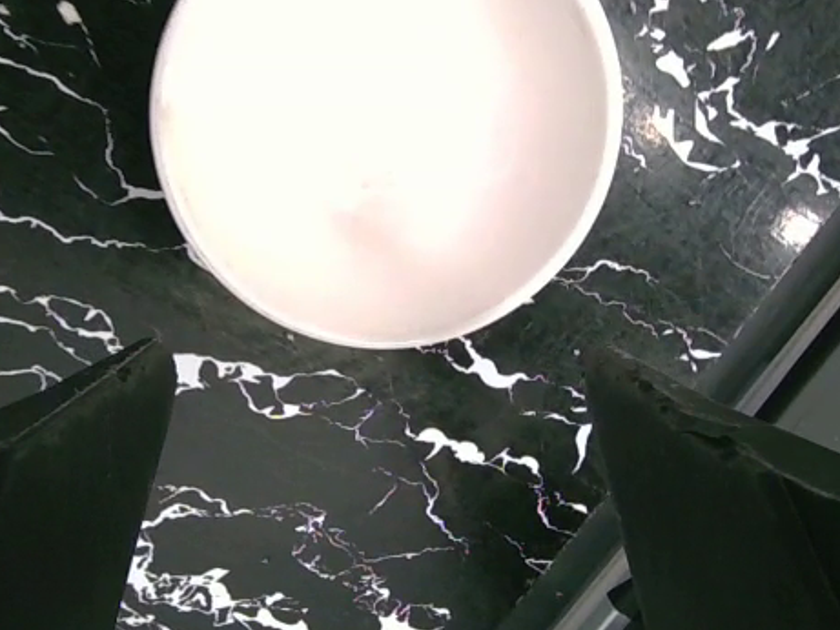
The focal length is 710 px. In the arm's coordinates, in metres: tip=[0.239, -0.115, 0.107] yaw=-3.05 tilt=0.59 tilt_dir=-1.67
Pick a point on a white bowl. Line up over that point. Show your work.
White bowl: pixel (385, 102)
Going straight down, the gripper lands at: (360, 284)
Gap right in the image ≈ 0.010 m
Gap up in the image ≈ 0.047 m
Image right, in the arm's axes = (cos(yaw), sin(yaw)) = (cos(-3.05), sin(-3.05)) = (-0.996, -0.091)
Image up, in the arm's axes = (-sin(yaw), cos(yaw)) = (0.091, -0.996)
Move = gap right · image right + gap up · image up = 0.010 · (-0.996, -0.091) + 0.047 · (0.091, -0.996) = (-0.006, -0.048) m
Target = tip + move = (0.239, -0.115) + (-0.006, -0.048) = (0.233, -0.163) m
Length of the move = √((-0.006)² + (-0.048)²) = 0.048 m
Lined up to begin with (within 0.02 m)? 0.048 ≥ 0.02, so no
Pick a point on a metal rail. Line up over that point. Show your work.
Metal rail: pixel (826, 295)
Going straight down, the gripper lands at: (360, 284)
Gap right in the image ≈ 0.188 m
Gap up in the image ≈ -0.026 m
Image right, in the arm's axes = (cos(yaw), sin(yaw)) = (cos(-3.05), sin(-3.05)) = (-0.996, -0.091)
Image up, in the arm's axes = (-sin(yaw), cos(yaw)) = (0.091, -0.996)
Move = gap right · image right + gap up · image up = 0.188 · (-0.996, -0.091) + (-0.026) · (0.091, -0.996) = (-0.190, 0.009) m
Target = tip + move = (0.239, -0.115) + (-0.190, 0.009) = (0.049, -0.106) m
Length of the move = √((-0.190)² + 0.009²) = 0.190 m
Lined up to begin with (within 0.02 m)? 0.190 ≥ 0.02, so no
